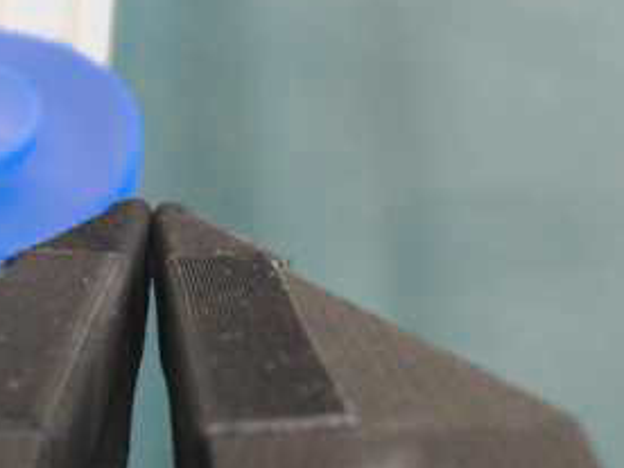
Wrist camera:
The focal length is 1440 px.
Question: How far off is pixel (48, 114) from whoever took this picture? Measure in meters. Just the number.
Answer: 0.459

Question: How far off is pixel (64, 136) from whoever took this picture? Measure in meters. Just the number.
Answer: 0.451

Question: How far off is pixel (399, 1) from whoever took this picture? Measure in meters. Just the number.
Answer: 0.678

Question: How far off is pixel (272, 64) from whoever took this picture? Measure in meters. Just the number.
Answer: 0.627

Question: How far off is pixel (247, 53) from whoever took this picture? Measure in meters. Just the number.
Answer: 0.633

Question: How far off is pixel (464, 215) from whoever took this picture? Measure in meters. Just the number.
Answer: 0.552

